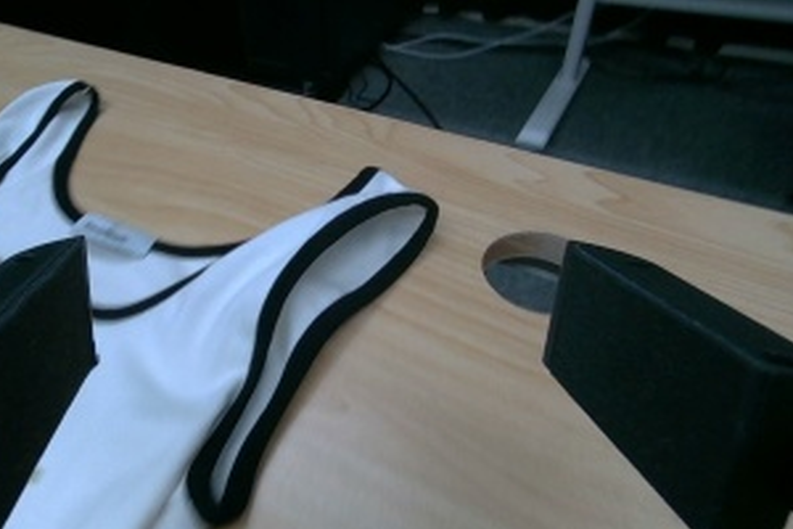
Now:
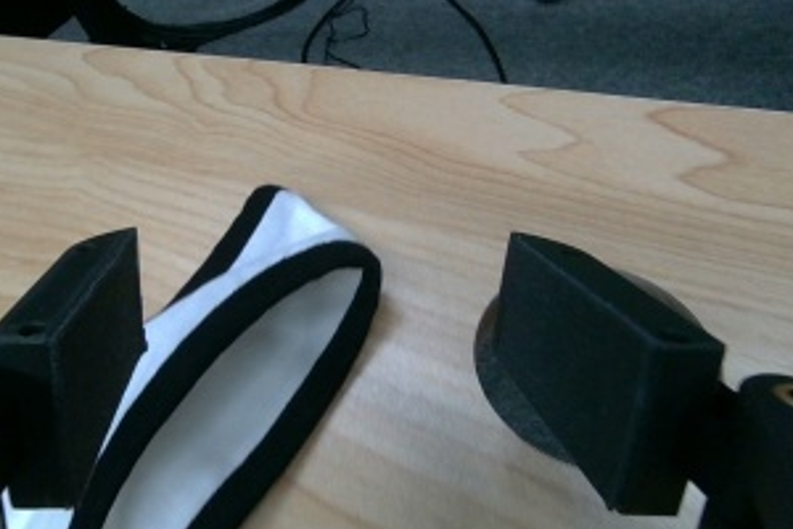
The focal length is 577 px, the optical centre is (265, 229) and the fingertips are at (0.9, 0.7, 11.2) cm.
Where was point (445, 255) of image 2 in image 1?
[468, 220]
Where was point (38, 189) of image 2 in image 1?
[202, 154]
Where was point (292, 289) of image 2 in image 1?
[389, 208]
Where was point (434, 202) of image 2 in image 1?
[464, 195]
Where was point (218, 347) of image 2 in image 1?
[341, 232]
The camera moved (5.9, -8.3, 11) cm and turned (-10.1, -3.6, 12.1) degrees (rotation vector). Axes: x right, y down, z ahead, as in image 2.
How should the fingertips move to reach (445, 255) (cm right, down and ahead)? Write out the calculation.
Match in image 1: (468, 220)
Lens distortion: small
Without the rotation = (468, 220) rotated by (10.1, 3.6, -12.1) degrees = (498, 67)
Shift in y = 67 - 255 = -188 px
Pixels from centre = 67 - 229 = -162 px
Depth = (focal length × move down - pixels from centre × move ahead) / shift = (577 × (-8.3) - (-162) × 11) / (-188) = (-4789.1 - (-1782)) / (-188) = -3007.1 / (-188) = 16.0 cm
Right of the camera = (x - centre x) × depth / focal length = (445 - 265) × 16.0 / 577 = 5.0 cm
Down from the camera = (y - centre y) × depth / focal length = (255 - 229) × 16.0 / 577 = 0.7 cm
Offset = (right, down, depth) - fingertips = (5.0, 0.7, 16.0) - (0.9, 0.7, 11.2) = (4.1, 0.0, 4.8) cm
Between the fingers? no
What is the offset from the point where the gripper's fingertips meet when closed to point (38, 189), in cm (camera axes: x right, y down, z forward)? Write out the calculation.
Match in image 1: (202, 154)
Lens distortion: small
Without the rotation = (202, 154) rotated by (10.1, 3.6, -12.1) degrees = (211, 60)
Shift in x = 211 - 38 = 173 px
Pixels from centre = 211 - 265 = -54 px
Depth = (focal length × move right - pixels from centre × move ahead) / shift = (577 × 5.9 - (-54) × 11) / 173 = (3404.3 - (-594)) / 173 = 3998.3 / 173 = 23.1 cm
Right of the camera = (x - centre x) × depth / focal length = (38 - 265) × 23.1 / 577 = -9.1 cm
Down from the camera = (y - centre y) × depth / focal length = (189 - 229) × 23.1 / 577 = -1.6 cm
Offset = (right, down, depth) - fingertips = (-9.1, -1.6, 23.1) - (0.9, 0.7, 11.2) = (-10.0, -2.3, 11.9) cm
Between the fingers? no
